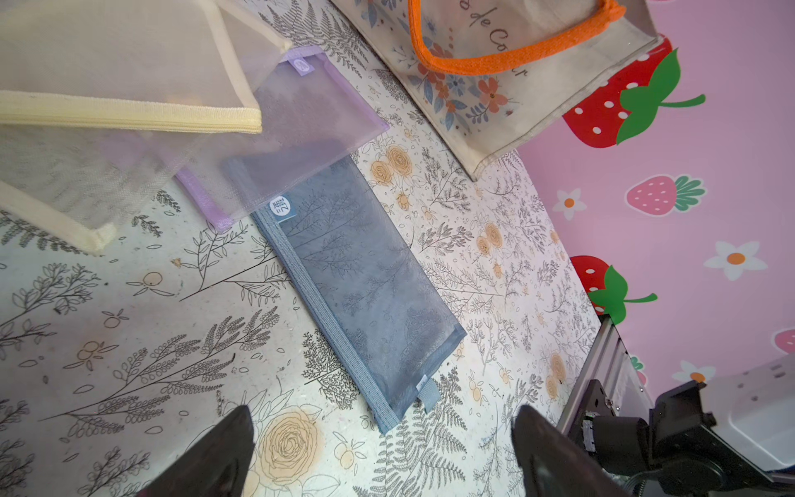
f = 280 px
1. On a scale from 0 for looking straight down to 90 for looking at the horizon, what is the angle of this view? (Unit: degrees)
about 44 degrees
